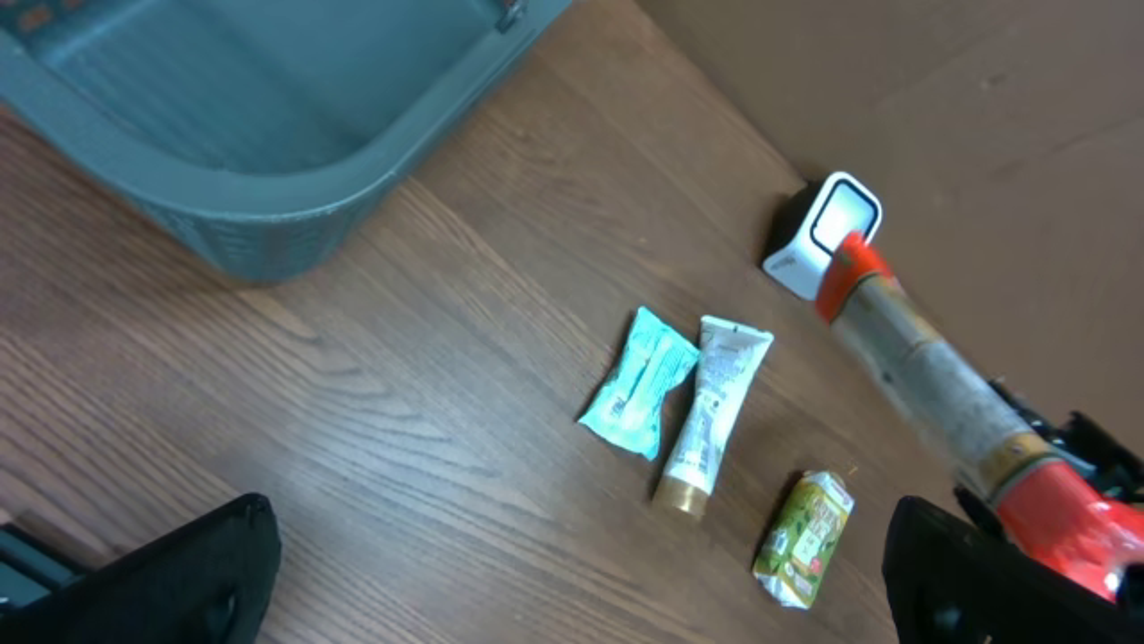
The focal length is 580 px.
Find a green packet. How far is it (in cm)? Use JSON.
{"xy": [799, 544], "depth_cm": 56.9}
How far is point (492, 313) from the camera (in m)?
0.526
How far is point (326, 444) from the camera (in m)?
0.444
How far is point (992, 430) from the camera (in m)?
0.362
